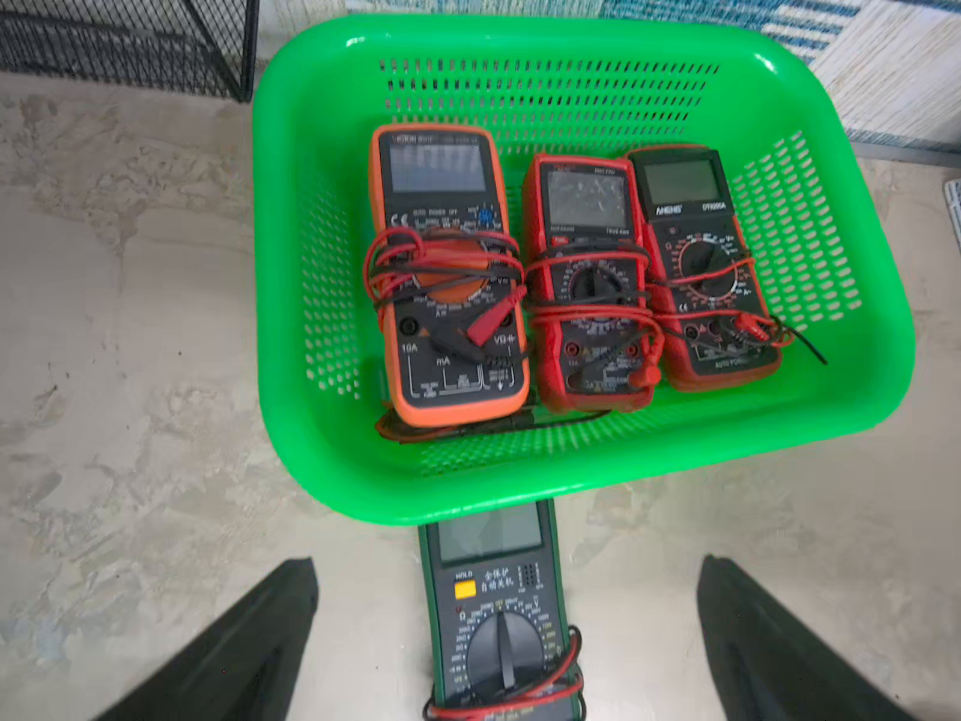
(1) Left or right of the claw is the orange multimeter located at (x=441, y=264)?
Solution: Left.
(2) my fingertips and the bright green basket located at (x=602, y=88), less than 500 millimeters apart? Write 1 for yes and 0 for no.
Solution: 1
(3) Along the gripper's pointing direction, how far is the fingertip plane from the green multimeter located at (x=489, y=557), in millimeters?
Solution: 100 millimeters.
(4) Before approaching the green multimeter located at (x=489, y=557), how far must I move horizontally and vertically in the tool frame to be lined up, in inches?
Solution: 0.5 inches to the left; 4.8 inches down.
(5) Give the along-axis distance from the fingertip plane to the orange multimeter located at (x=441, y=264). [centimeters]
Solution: 15.2 centimeters.
